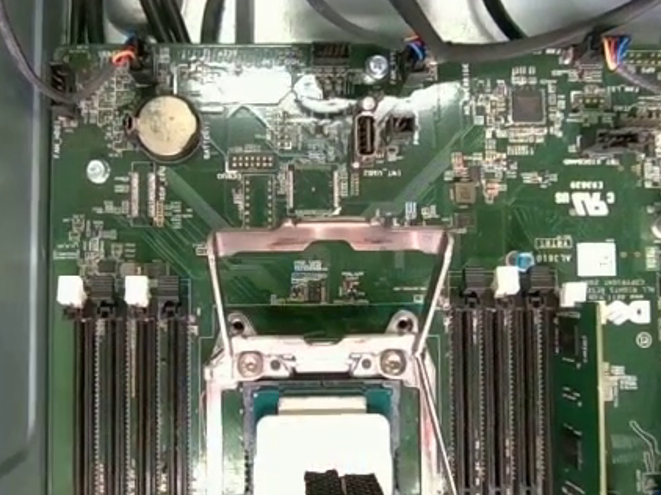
Question: Pick the nearer of the spot at pixel x=431, y=154 and the spot at pixel x=18, y=494.
Answer: the spot at pixel x=18, y=494

Question: Tell me how far into the scene the spot at pixel x=628, y=296 sits, measured from the camera.
Answer: 21.4 cm

Question: Find the distance between the spot at pixel x=655, y=478 and the camera.
Answer: 21.1 cm

Question: please estimate depth for the spot at pixel x=553, y=41
Answer: 21.0 cm

Question: Taking depth into account, what's the distance between the spot at pixel x=49, y=190 and the spot at pixel x=628, y=296?
Answer: 19.9 cm

